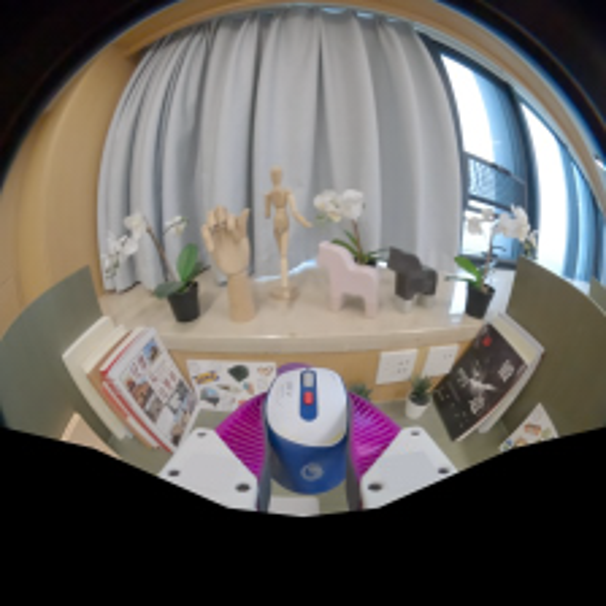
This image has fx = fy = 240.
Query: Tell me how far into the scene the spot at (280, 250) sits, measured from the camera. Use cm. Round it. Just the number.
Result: 55
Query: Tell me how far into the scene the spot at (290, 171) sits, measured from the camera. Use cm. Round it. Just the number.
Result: 69
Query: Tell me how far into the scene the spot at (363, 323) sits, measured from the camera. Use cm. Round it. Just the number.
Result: 49
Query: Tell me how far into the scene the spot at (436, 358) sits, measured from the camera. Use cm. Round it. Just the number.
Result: 48
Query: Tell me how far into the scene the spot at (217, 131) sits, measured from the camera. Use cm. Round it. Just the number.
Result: 55
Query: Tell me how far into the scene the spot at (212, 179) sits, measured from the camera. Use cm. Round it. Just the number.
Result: 63
